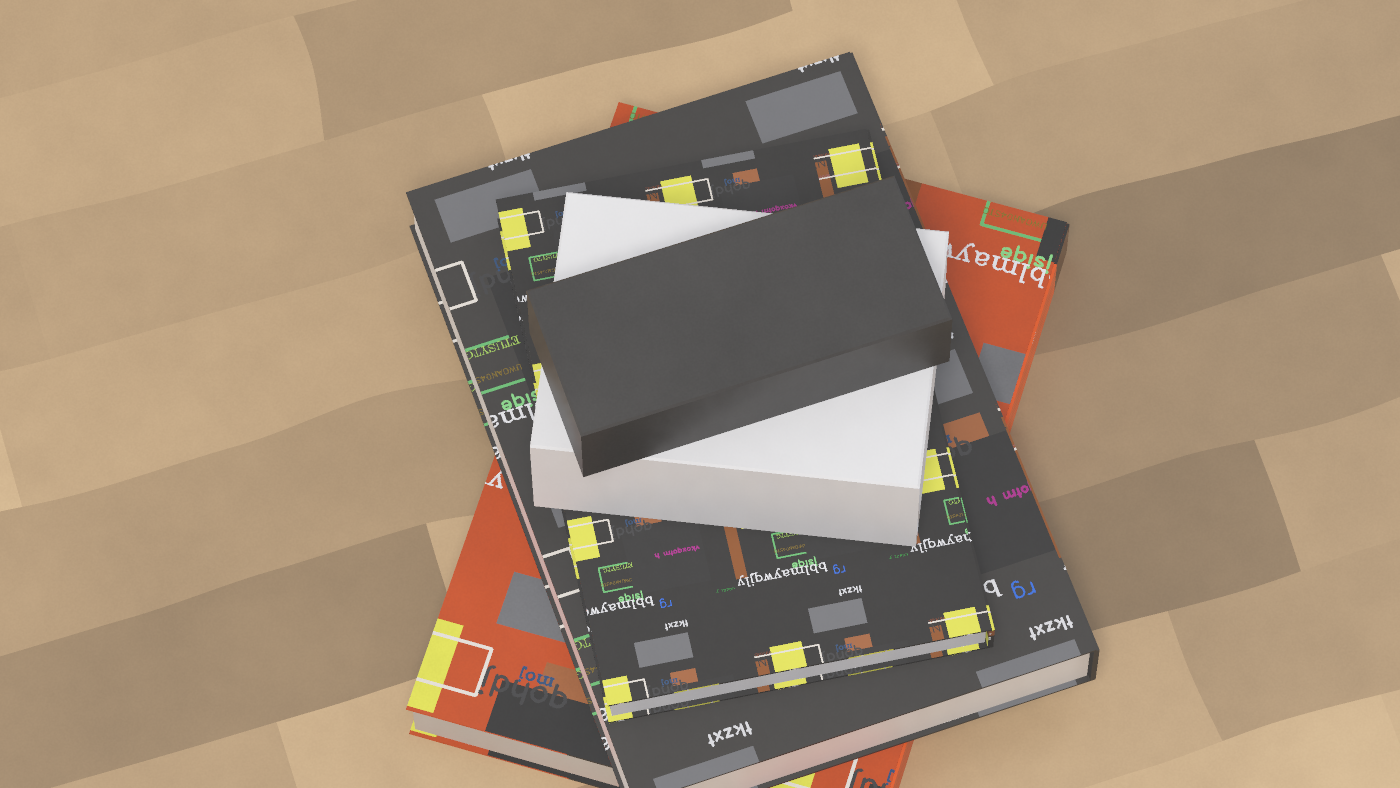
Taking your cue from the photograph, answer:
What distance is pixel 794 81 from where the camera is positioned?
87.21 inches

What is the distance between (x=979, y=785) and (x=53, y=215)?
39.5 centimetres

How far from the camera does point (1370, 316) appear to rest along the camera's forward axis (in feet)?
7.319

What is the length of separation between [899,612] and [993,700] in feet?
0.170

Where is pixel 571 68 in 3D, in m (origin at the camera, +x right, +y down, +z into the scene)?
(-0.047, -0.118, 2.275)

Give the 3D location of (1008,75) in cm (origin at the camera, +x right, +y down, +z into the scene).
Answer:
(11.2, -11.5, 227.3)

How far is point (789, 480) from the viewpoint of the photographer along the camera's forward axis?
2.084 metres

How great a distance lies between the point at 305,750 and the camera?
7.096 feet

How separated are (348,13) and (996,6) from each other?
23.6 cm

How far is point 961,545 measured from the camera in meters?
2.121

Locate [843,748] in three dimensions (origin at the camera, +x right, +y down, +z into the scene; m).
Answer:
(0.049, 0.120, 2.128)

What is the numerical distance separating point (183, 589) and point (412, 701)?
0.328 feet

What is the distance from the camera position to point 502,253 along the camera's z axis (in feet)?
7.176

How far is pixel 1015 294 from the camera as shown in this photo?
220.9cm

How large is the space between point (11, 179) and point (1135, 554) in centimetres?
42.7

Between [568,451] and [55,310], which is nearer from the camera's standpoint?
[568,451]

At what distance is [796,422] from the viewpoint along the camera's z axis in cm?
208.7

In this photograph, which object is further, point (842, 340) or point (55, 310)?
point (55, 310)

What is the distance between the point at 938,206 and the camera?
222.4 cm

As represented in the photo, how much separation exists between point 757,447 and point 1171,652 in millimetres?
186
